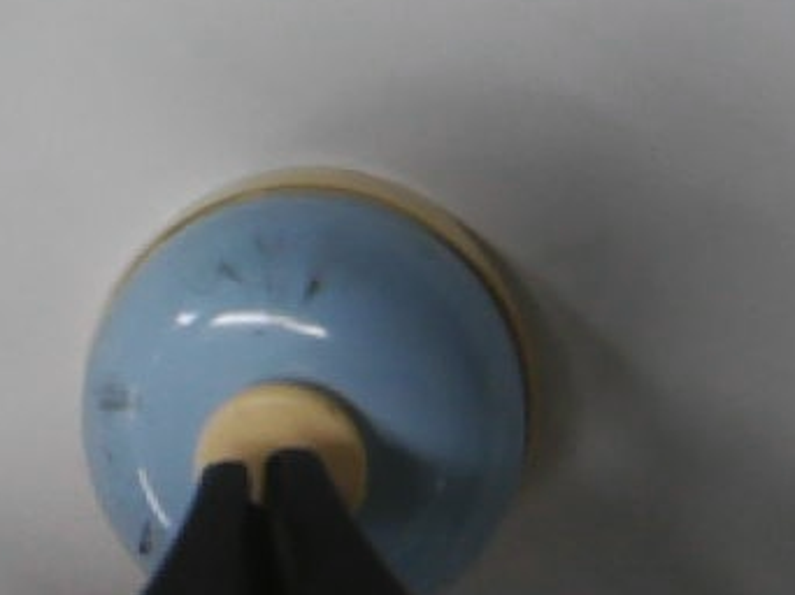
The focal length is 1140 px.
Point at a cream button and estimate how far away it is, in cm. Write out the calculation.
Position in the image: (280, 428)
Edges: (201, 434), (365, 449)
Size in pixels = √((365 - 201)² + (449 - 434)²) = 165 px
Real size ≈ 1.8 cm
Distance from the camera = focal length × real size / size in pixels = 1140 × 1.8 / 165 = 12.4 cm
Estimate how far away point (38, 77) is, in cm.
17.1
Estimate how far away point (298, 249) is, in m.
0.139
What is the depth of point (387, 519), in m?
0.137
